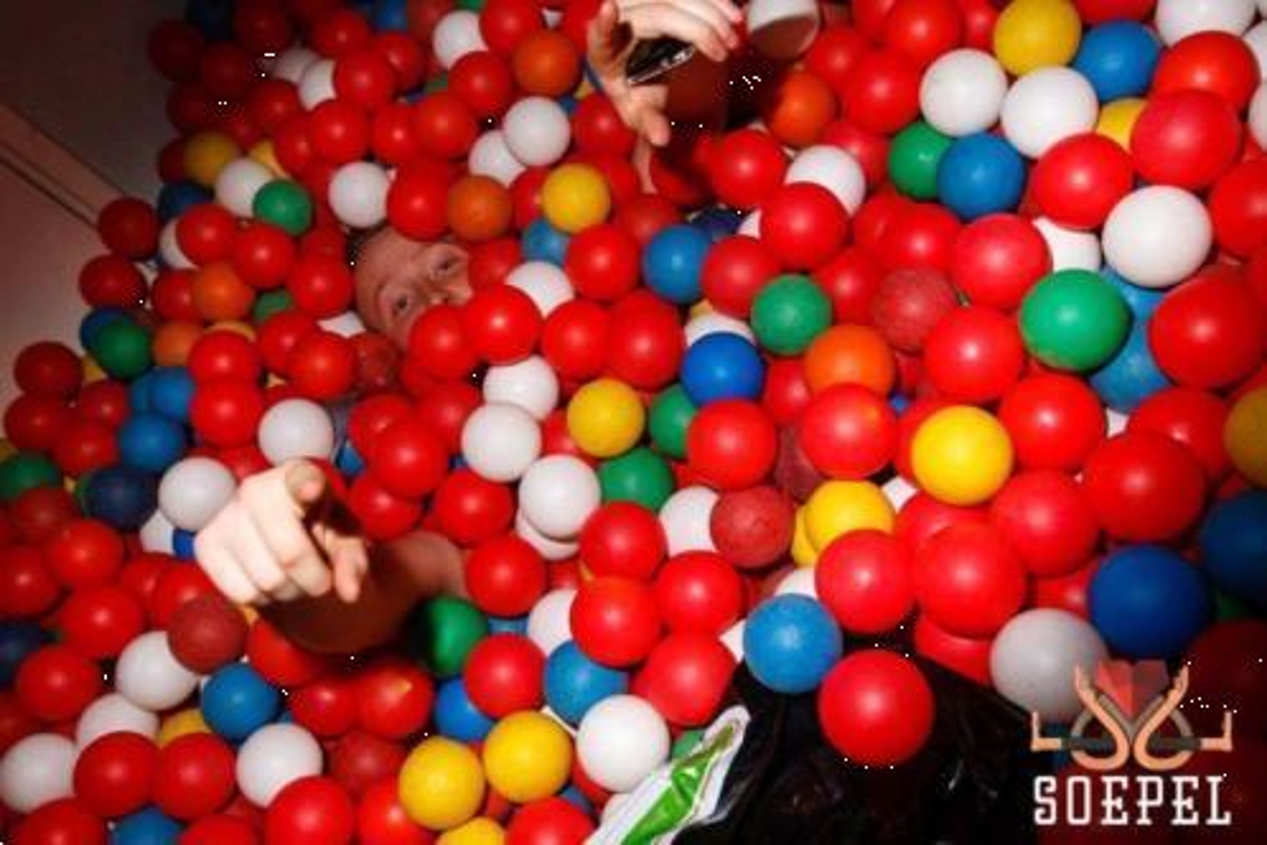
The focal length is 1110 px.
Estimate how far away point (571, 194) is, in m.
1.445
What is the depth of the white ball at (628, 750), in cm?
114.8
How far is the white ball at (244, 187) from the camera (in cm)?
174.4
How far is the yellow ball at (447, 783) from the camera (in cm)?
119.8
